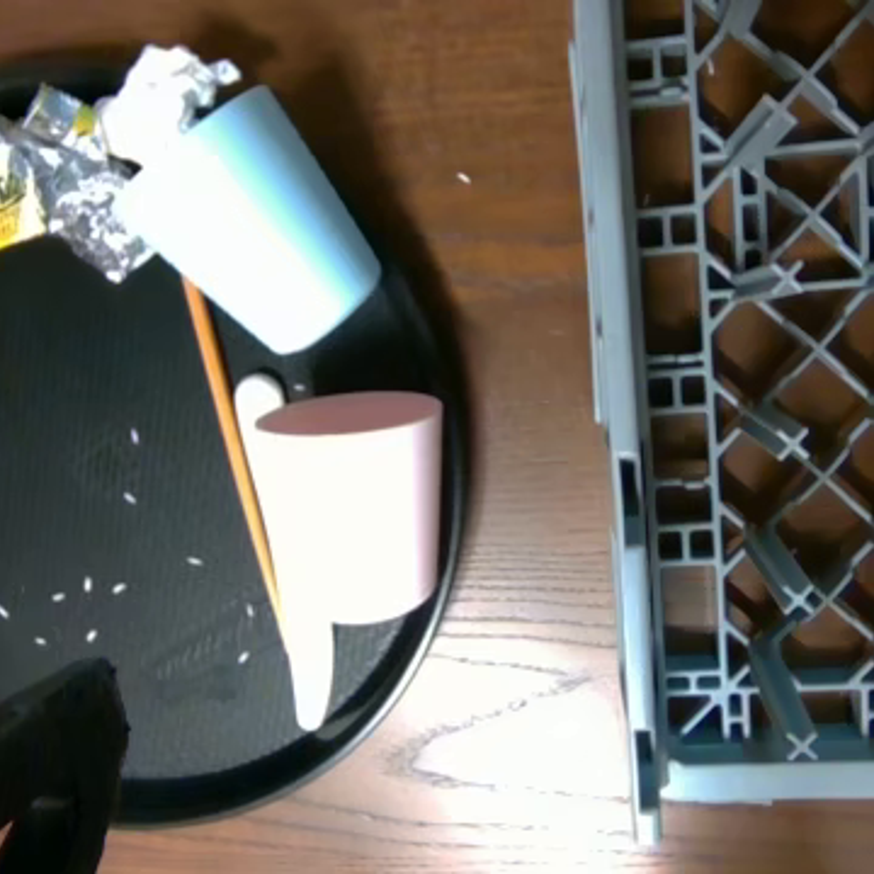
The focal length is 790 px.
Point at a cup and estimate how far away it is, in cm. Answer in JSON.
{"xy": [234, 207], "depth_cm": 28.7}
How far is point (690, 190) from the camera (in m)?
0.328
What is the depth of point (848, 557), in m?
0.339
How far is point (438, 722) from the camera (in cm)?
38.3
